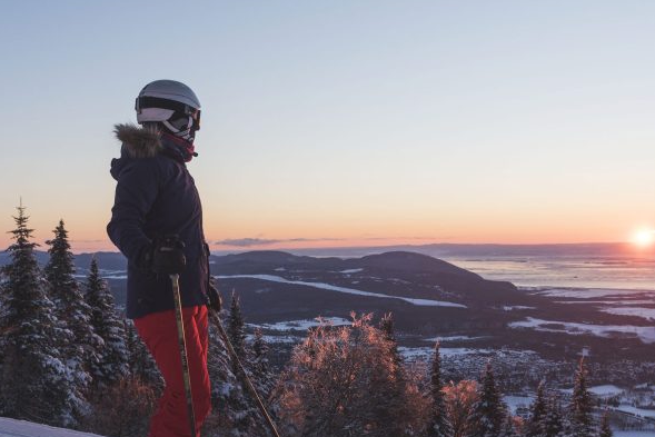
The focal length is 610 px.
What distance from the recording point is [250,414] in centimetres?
3044

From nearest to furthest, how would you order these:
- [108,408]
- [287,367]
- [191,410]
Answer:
1. [191,410]
2. [108,408]
3. [287,367]

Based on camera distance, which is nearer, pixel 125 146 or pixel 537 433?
pixel 125 146

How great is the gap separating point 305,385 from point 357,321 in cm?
411

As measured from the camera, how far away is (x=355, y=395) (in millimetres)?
28711

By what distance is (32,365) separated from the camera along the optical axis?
947 inches

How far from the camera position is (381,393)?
28897mm

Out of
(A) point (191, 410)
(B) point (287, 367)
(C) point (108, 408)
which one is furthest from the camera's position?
(B) point (287, 367)

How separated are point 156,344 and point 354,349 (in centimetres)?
2726

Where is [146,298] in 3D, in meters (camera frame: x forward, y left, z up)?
(3.29, 0.98, -0.44)

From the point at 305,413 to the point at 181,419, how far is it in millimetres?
26947

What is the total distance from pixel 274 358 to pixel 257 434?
48031 mm

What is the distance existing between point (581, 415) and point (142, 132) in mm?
29464

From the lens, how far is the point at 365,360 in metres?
29.1

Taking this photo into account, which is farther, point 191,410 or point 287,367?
point 287,367

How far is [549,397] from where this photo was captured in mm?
32025

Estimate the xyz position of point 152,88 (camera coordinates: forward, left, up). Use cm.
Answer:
(355, 98, 72)

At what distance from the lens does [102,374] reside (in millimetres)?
30710

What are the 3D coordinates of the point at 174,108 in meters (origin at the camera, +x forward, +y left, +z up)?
(3.53, 0.86, 0.60)

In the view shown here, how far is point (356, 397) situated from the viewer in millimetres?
28652

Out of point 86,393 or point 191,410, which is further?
point 86,393

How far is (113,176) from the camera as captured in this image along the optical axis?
3.39 metres

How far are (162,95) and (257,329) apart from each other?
30807 millimetres
